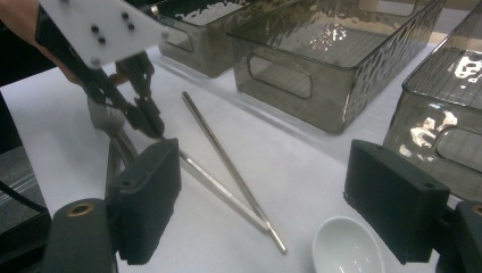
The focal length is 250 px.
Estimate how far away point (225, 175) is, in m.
0.232
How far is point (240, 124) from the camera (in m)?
0.281
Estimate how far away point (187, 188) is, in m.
0.226
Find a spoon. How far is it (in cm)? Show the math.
Location: (343, 248)
Edge pixels: (312, 244), (377, 244)
Apparent size = 377 − 312 = 65 px
True size ≈ 4.1 cm
Depth = focal length × true size / apparent size = 250 × 4.1 / 65 = 15.8 cm
